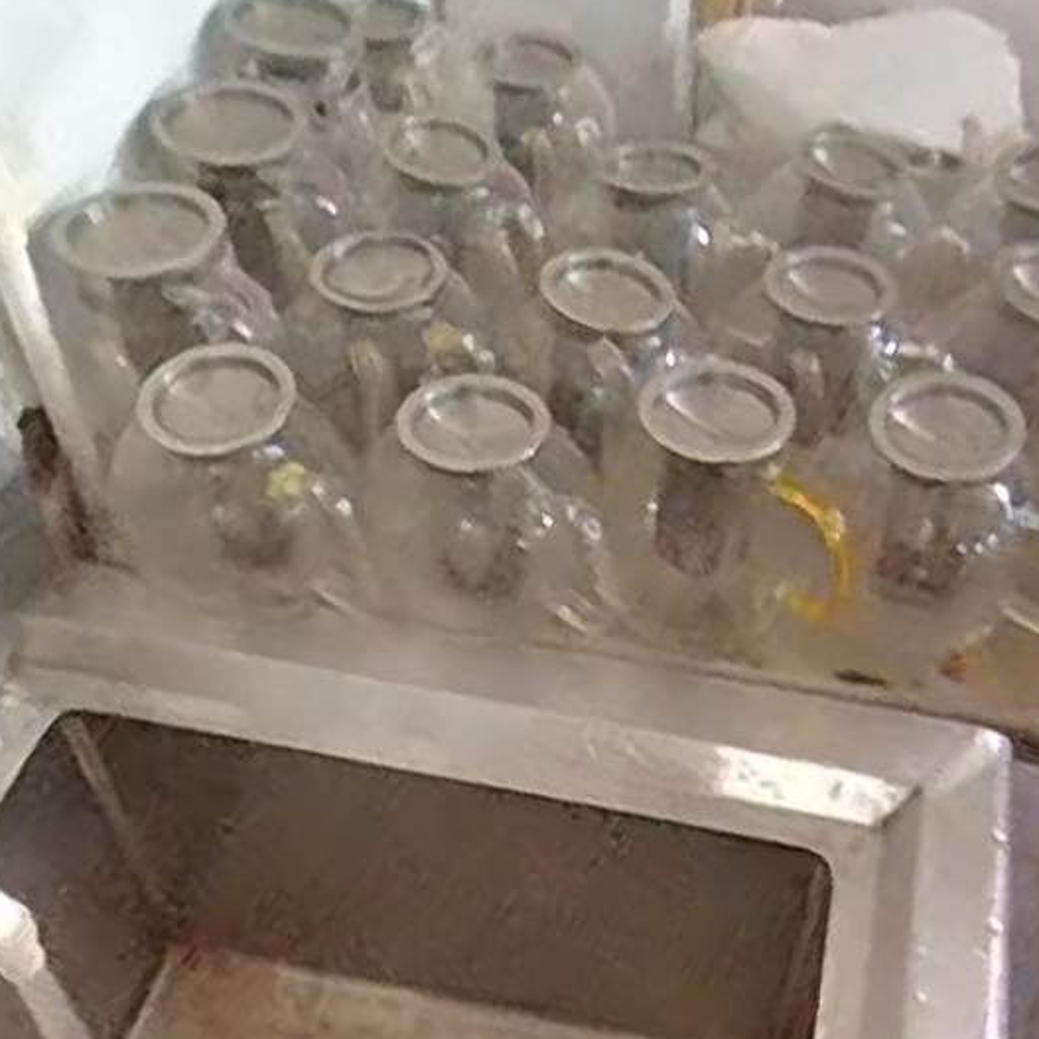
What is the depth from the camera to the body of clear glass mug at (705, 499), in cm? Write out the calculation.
Edges: (677, 361), (703, 604)
Actual span parallel to the image plane ≈ 13.9 cm
Span in pixels = √((703 - 677)² + (604 - 361)²) = 244 px
Focal length ≈ 1340 px
Distance from the camera = focal length × actual span / span in pixels = 1340 × 13.9 / 244 = 76.3 cm
